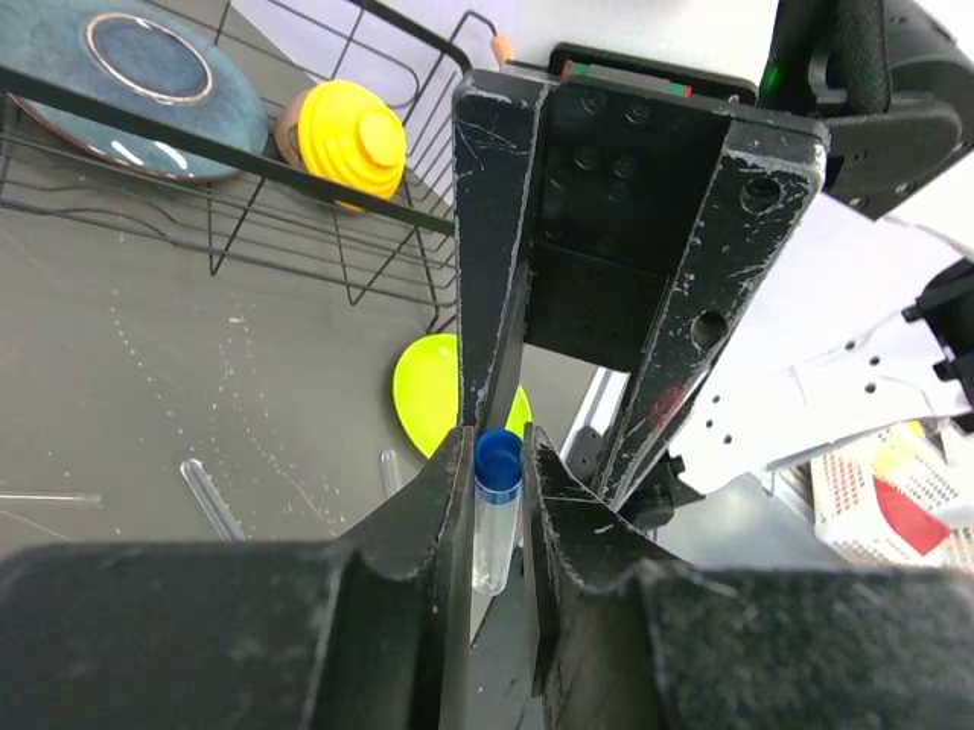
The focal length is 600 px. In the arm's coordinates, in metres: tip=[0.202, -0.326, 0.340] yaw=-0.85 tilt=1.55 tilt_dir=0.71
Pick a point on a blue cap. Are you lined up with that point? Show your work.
Blue cap: at (498, 447)
Going straight down, the gripper lands at: (220, 672)
Gap right in the image: about -0.005 m (as if seen from straight overhead; perspective puts the point's pixel right of the landing spot)
Gap up in the image: about -0.007 m (as if seen from straight overhead; perspective puts the point's pixel above the landing spot)
Image right, in the arm's axes = (cos(yaw), sin(yaw)) = (cos(-0.85), sin(-0.85)) = (0.660, -0.751)
Image up, in the arm's axes = (-sin(yaw), cos(yaw)) = (0.751, 0.660)
Move = gap right * image right + gap up * image up = -0.005 * (0.660, -0.751) + (-0.007) * (0.751, 0.660) = (-0.009, -0.001) m
Target = tip + move = (0.202, -0.326) + (-0.009, -0.001) = (0.193, -0.327) m
Distance to move = sqrt((-0.009)^2 + (-0.001)^2) = 0.009 m
Lined up (within 0.02 m)? 0.009 < 0.02, so yes
